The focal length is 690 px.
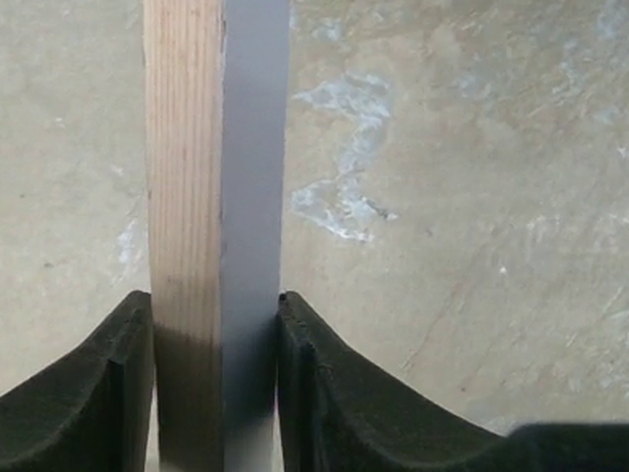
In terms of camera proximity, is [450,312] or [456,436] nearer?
[456,436]

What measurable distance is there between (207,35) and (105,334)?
0.168 feet

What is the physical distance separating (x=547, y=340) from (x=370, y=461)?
21.5 centimetres

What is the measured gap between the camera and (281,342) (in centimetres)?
12.6

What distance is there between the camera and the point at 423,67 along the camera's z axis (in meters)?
0.227

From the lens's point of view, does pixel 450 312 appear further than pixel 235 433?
Yes

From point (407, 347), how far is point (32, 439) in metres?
0.208

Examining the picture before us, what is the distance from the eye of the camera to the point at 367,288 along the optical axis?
10.18 inches

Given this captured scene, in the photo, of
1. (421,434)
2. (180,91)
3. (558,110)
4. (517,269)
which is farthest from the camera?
(517,269)

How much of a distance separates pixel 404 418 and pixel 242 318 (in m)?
0.046

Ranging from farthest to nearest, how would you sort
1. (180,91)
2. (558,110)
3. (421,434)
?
(558,110)
(180,91)
(421,434)

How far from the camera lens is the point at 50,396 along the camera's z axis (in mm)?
85

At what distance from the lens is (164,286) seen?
0.401 ft

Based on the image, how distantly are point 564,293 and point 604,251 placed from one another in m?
0.019

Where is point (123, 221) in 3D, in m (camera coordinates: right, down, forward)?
(-0.073, -0.005, 0.257)

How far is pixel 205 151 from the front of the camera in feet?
0.358

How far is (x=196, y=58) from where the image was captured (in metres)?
0.105

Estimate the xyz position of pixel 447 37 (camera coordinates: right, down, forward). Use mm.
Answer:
(41, -62, 223)

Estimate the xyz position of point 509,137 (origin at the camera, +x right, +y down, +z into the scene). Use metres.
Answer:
(0.062, -0.032, 0.234)

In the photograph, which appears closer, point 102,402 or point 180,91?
point 102,402

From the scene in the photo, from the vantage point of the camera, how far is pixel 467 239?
248 millimetres

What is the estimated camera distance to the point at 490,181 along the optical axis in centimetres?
24.0

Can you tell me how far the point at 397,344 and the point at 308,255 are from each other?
0.048 metres
